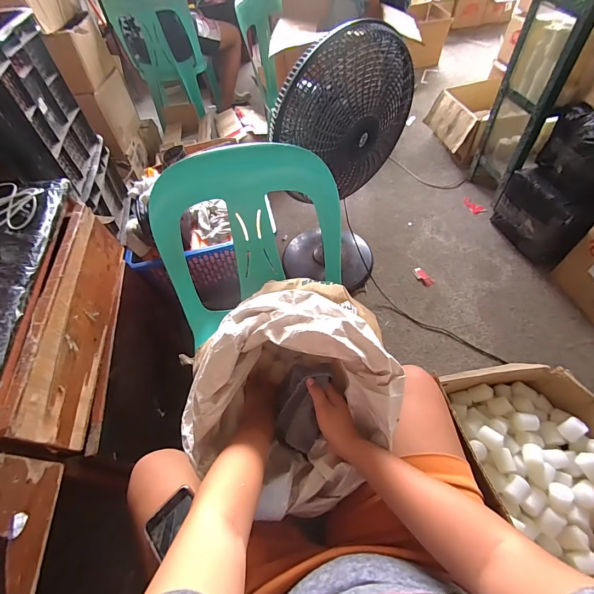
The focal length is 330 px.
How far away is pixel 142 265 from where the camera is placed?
81.3 centimetres

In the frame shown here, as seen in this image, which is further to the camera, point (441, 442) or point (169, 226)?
point (169, 226)

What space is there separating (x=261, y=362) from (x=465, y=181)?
1.450 metres

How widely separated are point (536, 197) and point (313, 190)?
103.1 centimetres

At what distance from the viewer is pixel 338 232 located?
70.0 cm

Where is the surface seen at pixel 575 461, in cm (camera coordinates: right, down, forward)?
(57.4, 33.8, 70.6)

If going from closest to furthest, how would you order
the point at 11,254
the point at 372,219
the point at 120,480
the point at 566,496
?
1. the point at 11,254
2. the point at 120,480
3. the point at 566,496
4. the point at 372,219

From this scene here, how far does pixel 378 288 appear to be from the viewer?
1312 millimetres

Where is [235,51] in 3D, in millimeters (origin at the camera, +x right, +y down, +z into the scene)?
(-365, -1436, 1877)

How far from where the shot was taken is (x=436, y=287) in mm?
1325

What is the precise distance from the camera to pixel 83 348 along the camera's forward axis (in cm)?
53.9

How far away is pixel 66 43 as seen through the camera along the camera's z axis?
108.8cm

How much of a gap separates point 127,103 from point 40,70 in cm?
87.4

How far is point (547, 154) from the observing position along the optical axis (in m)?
1.228

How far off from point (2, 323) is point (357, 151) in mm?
776

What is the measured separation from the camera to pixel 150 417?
2.444 ft

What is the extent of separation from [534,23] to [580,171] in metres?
0.551

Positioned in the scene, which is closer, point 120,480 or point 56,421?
point 56,421

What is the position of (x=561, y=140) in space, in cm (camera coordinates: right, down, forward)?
(91.6, -54.6, 115.1)

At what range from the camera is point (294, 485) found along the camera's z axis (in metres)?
0.497

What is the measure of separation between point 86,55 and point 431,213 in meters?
1.541

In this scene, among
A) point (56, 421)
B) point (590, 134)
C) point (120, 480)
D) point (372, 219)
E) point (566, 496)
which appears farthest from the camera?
point (372, 219)

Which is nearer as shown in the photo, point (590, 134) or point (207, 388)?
point (207, 388)
